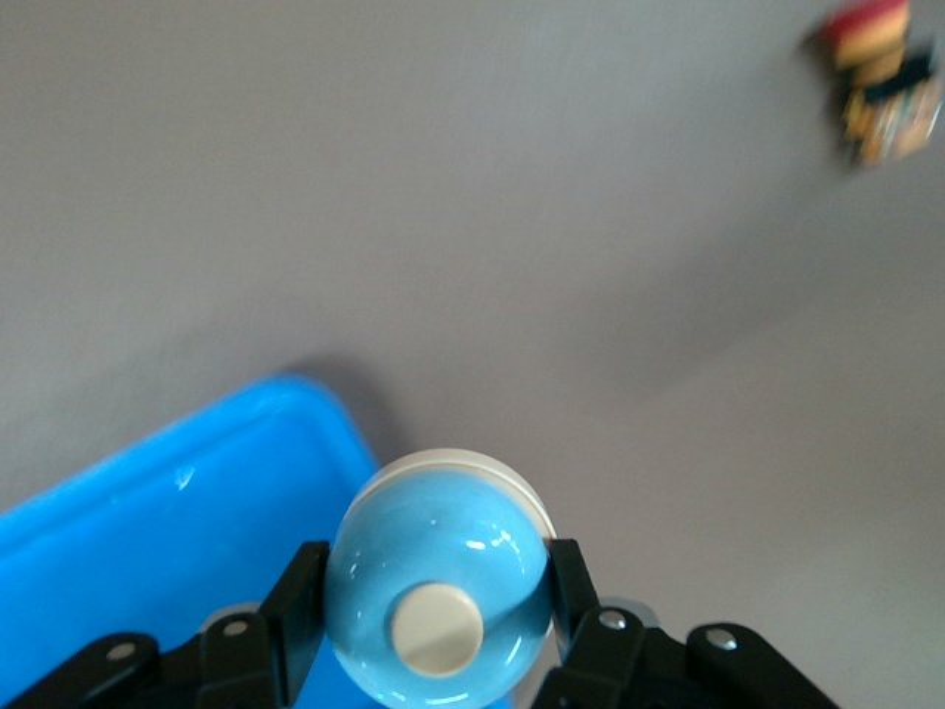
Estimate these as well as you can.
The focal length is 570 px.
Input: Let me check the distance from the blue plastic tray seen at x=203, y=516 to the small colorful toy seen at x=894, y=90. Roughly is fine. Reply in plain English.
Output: Roughly 435 millimeters.
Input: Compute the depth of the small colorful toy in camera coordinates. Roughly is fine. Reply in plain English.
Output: About 285 millimeters from the camera.
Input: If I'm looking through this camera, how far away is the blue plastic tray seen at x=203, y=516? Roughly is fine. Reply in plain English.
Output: That's 330 millimeters.
